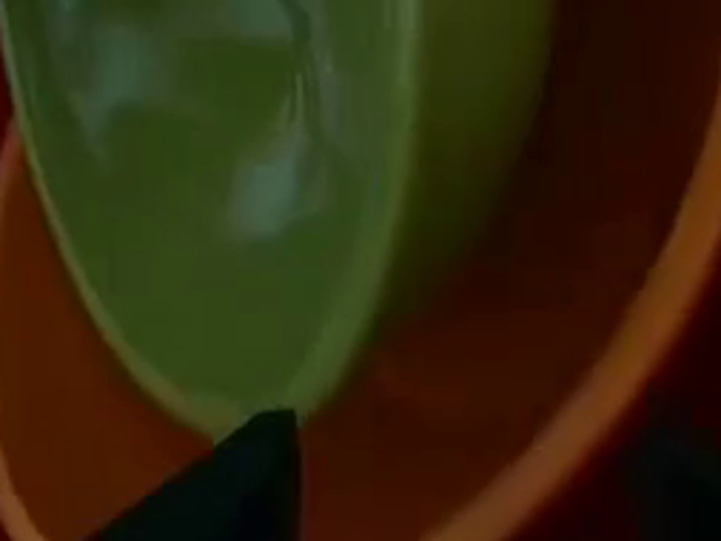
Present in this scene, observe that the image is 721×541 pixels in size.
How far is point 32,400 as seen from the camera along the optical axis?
0.22 m

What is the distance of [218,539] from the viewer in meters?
0.07

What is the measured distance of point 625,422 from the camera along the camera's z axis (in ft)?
0.39

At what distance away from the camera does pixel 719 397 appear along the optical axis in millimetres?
120

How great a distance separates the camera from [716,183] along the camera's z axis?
121 mm

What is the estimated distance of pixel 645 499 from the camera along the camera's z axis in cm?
9.9

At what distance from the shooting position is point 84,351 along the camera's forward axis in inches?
8.92

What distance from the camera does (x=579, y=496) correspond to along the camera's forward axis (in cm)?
12.2

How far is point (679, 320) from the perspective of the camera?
11.8 centimetres

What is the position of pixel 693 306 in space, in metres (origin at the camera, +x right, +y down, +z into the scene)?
(0.044, 0.005, 0.119)
